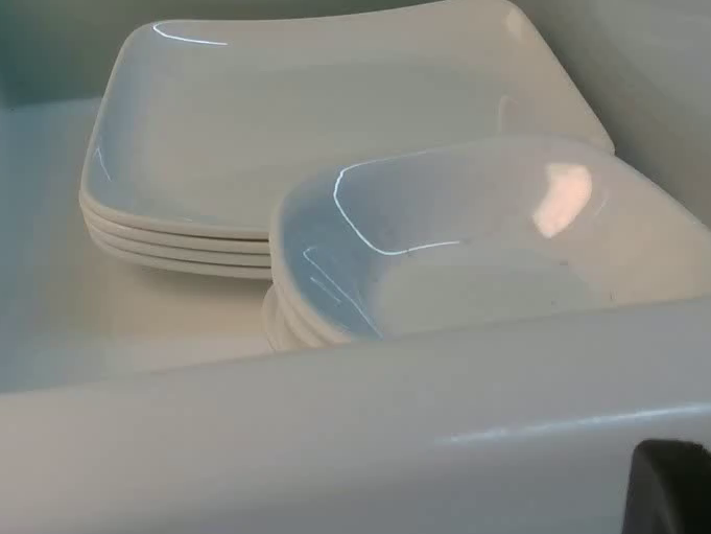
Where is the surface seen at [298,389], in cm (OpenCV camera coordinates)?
(-0.9, 1.9, 14.9)

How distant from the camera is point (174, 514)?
0.442 feet

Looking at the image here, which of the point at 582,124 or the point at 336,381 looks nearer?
the point at 336,381

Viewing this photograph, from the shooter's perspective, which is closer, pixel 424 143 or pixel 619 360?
pixel 619 360

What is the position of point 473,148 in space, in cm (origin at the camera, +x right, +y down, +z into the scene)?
(4.0, -4.0, 32.2)

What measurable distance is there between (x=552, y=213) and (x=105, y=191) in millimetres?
199

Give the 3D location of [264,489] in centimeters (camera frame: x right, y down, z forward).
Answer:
(-1.3, 3.2, 13.7)

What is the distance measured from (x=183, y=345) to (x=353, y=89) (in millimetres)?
180

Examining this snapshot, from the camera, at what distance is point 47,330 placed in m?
0.401

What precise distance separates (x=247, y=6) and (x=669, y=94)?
0.280 meters

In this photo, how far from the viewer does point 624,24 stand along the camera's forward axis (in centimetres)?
45.7

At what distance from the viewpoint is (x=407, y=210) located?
31.2cm

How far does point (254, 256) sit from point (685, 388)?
0.252 metres

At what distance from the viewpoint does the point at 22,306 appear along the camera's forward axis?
41.6cm

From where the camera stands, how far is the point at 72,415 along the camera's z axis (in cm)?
14.6

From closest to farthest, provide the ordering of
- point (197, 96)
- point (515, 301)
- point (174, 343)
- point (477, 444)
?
1. point (477, 444)
2. point (515, 301)
3. point (174, 343)
4. point (197, 96)

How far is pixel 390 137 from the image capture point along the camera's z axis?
455 millimetres

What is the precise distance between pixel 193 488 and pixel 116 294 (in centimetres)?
29.7

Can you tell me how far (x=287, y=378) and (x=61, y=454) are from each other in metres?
0.036

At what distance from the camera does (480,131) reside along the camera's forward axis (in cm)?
45.3

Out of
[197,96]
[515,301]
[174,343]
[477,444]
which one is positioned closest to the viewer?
[477,444]

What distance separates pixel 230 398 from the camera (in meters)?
0.148

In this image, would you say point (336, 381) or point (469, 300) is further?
point (469, 300)
